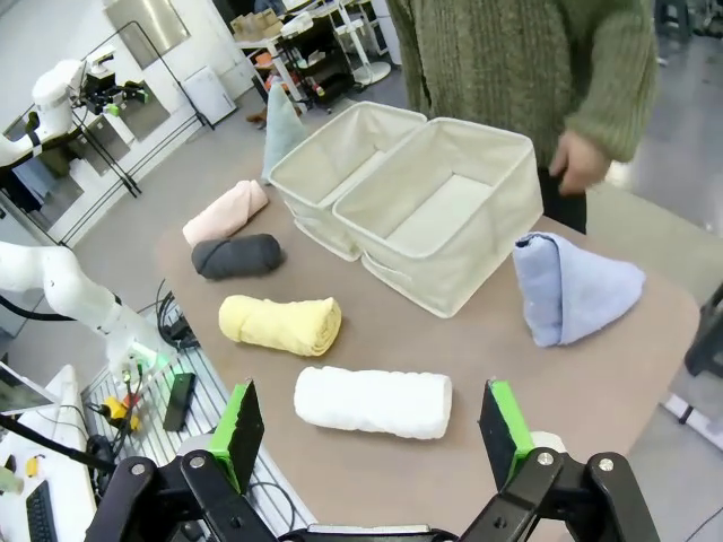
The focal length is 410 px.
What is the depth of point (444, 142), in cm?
71.8
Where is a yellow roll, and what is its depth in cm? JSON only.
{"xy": [302, 328], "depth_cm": 60.8}
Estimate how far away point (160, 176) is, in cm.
367.7
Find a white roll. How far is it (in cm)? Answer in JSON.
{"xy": [408, 405], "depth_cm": 47.1}
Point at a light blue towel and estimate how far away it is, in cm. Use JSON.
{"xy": [578, 290], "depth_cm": 44.5}
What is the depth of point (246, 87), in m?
4.19
